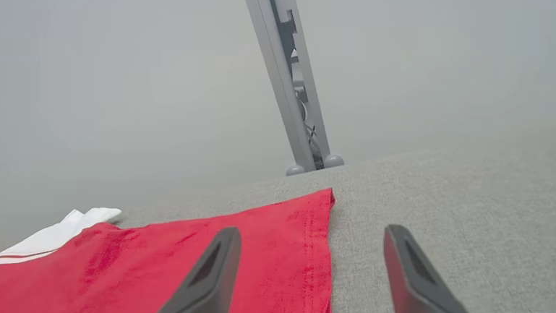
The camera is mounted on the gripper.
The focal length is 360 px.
Check: the garment located at (x=134, y=308) nearer than 4 in to camera?
Answer: no
Which is at less depth: the spot at pixel (x=296, y=44) or the spot at pixel (x=366, y=256)? Tell me briefly.
Answer: the spot at pixel (x=366, y=256)
Give the depth of the spot at pixel (x=484, y=191) relative to the camera. Tell me briefly.
Answer: Looks like 10.7 in.
If I'm looking through this camera, how far away is the spot at pixel (x=291, y=275)? Tell me briefly.
Answer: 9.0 in from the camera.
